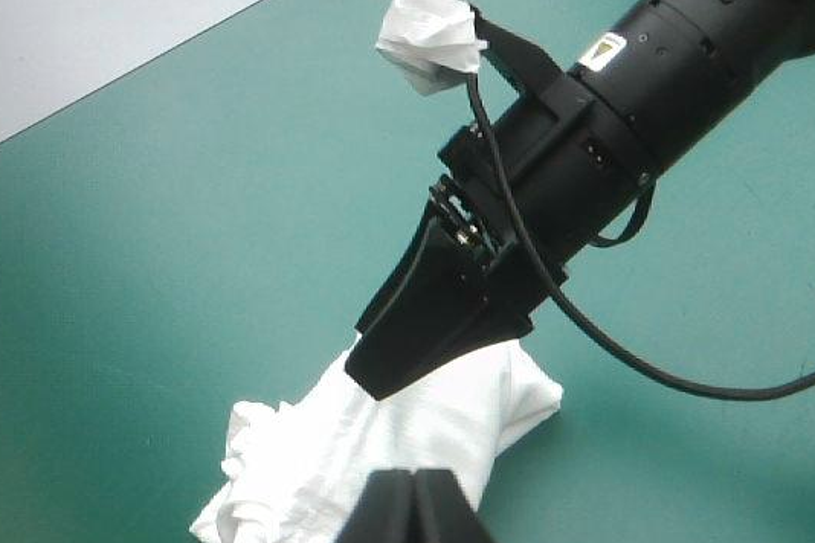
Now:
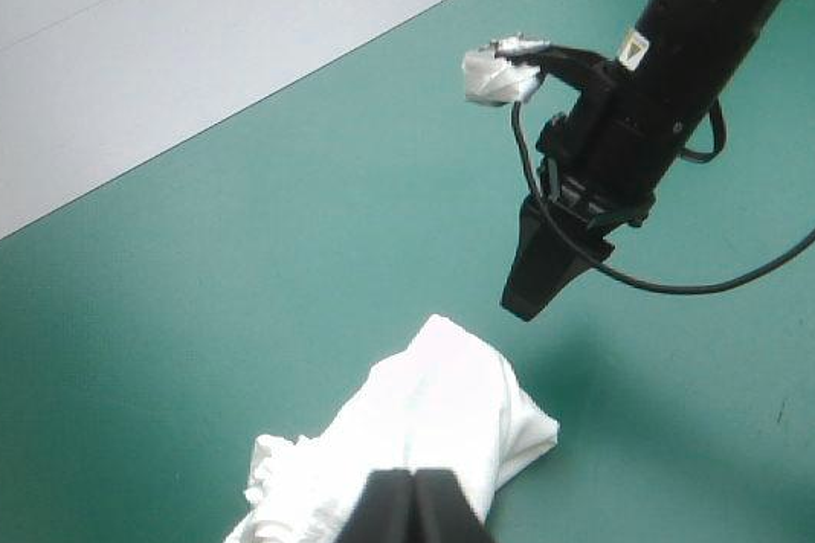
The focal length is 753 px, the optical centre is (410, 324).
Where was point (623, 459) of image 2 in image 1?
[630, 427]
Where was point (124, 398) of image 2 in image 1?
[89, 355]
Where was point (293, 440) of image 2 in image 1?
[274, 406]
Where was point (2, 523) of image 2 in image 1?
out of view
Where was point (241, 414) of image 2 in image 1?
[216, 374]
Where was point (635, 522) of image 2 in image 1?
[642, 495]
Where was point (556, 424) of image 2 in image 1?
[559, 389]
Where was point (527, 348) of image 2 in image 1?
hidden
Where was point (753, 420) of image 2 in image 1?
[770, 384]
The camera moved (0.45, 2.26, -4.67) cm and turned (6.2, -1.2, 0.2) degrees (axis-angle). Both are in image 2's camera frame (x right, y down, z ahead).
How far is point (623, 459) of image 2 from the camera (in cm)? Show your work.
Match in image 1: (630, 427)
Lens distortion: small
Corrected for the turn = (630, 427) rotated by (-6.2, 1.2, -0.2) degrees = (653, 512)
Parallax in y = 512 - 459 = 53 px
Pixels from centre = 512 - 324 = 188 px
Depth = (focal length * move down - pixels from centre * move ahead) / parallax = (753 * 2.26 - 188 * (-4.67)) / 53 = (1701.78 - (-877.96)) / 53 = 2579.74 / 53 = 48.7 cm
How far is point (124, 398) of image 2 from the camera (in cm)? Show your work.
Match in image 1: (89, 355)
Lens distortion: small
Corrected for the turn = (89, 355) rotated by (-6.2, 1.2, -0.2) degrees = (105, 438)
Parallax in y = 438 - 398 = 40 px
Pixels from centre = 438 - 324 = 114 px
Depth = (focal length * move down - pixels from centre * move ahead) / parallax = (753 * 2.26 - 114 * (-4.67)) / 40 = (1701.78 - (-532.38)) / 40 = 2234.16 / 40 = 55.9 cm
